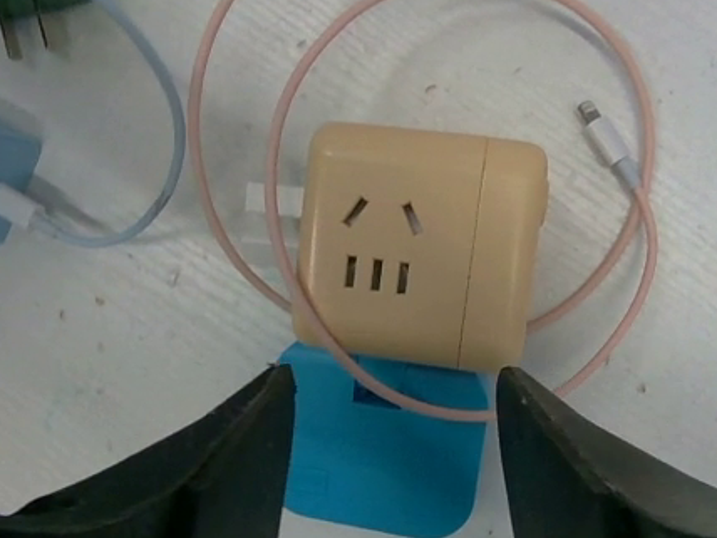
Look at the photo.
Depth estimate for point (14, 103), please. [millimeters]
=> 236 mm
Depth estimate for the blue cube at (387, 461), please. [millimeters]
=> 191 mm
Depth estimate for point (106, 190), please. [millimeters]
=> 232 mm
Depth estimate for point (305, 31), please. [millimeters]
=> 216 mm
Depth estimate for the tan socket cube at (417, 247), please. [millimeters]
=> 155 mm
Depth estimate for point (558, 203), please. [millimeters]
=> 203 mm
